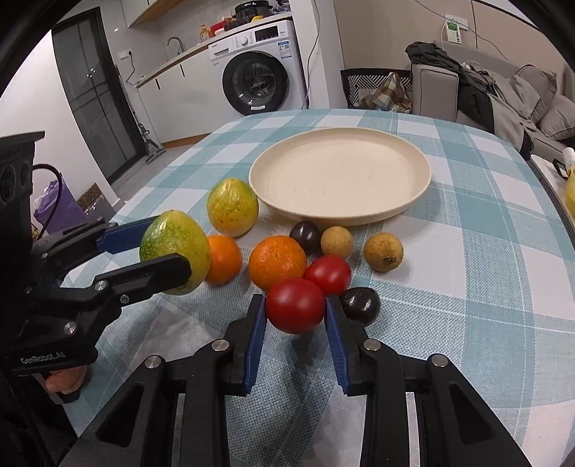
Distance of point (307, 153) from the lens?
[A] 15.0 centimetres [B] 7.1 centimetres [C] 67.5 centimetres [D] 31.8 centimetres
D

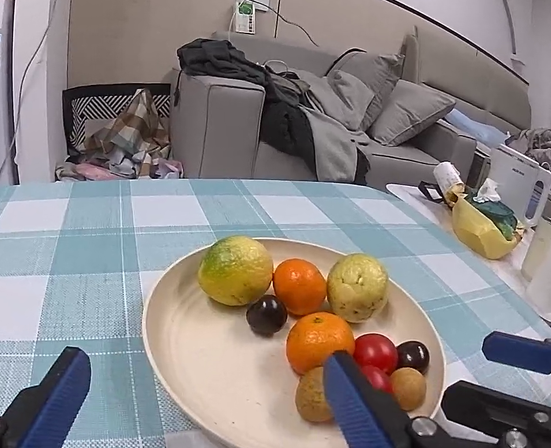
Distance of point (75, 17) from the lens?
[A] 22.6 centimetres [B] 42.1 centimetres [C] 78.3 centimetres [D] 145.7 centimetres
D

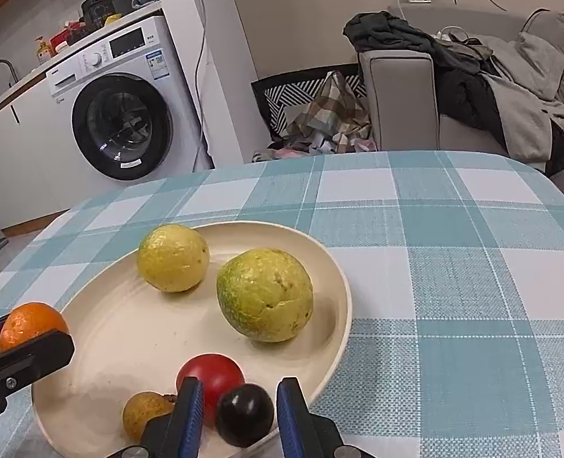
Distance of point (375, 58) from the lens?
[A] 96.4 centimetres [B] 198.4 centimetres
A

